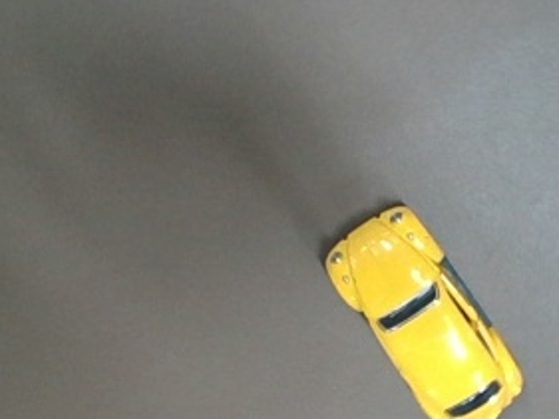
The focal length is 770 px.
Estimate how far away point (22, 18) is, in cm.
32.3
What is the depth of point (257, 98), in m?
0.326
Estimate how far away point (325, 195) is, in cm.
33.4
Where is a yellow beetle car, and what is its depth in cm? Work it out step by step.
Pixel: (390, 271)
Endpoints: (357, 226), (496, 418)
Span in the image = √((496 − 357)² + (418 − 226)²) = 237 px
Actual span ≈ 10.0 cm
Distance from the camera = focal length × actual span ÷ span in the image = 770 × 10.0 ÷ 237 = 32.5 cm
